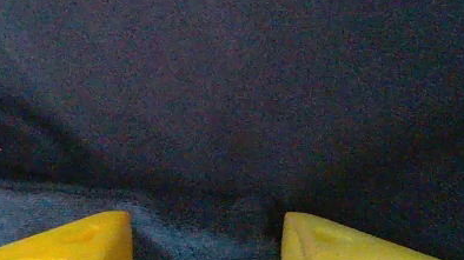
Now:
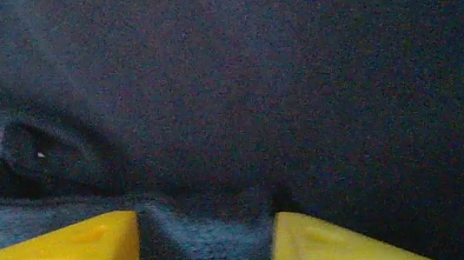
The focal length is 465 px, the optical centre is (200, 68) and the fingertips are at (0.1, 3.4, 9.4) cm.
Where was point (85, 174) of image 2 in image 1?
[44, 167]
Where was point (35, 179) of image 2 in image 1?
out of view
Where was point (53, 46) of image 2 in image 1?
[13, 40]
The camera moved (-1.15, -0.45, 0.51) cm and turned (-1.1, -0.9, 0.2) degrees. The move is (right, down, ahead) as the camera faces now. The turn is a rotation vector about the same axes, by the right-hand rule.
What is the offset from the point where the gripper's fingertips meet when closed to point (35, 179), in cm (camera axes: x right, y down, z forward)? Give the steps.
In image 1: out of view, so can't triangulate
Depth ≈ 13.1 cm
Right of the camera = (x − centre x) × depth / focal length = (35 − 200) × 13.1 / 465 = -4.6 cm
Down from the camera = (y − centre y) × depth / focal length = (179 − 68) × 13.1 / 465 = 3.1 cm
Offset = (right, down, depth) − fingertips = (-4.6, 3.1, 13.1) − (0.1, 3.4, 9.4) = (-4.7, -0.3, 3.7) cm
Between the fingers? no
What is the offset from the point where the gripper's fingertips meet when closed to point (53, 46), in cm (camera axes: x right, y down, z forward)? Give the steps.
In image 1: (13, 40)
Lens distortion: small
Without the rotation = (13, 40) rotated by (1.1, 0.9, -0.2) degrees = (21, 32)
Disparity in x = 21 − 53 = -32 px
Pixels from centre = 21 − 200 = -179 px
Depth = (focal length × move right − pixels from centre × move ahead) / disparity = (465 × (-1.15) − (-179) × 0.51) / (-32) = (-534.75 − (-91.29)) / (-32) = -443.46 / (-32) = 13.9 cm
Right of the camera = (x − centre x) × depth / focal length = (53 − 200) × 13.9 / 465 = -4.4 cm
Down from the camera = (y − centre y) × depth / focal length = (46 − 68) × 13.9 / 465 = -0.7 cm
Offset = (right, down, depth) − fingertips = (-4.4, -0.7, 13.9) − (0.1, 3.4, 9.4) = (-4.5, -4.1, 4.5) cm
Between the fingers? no
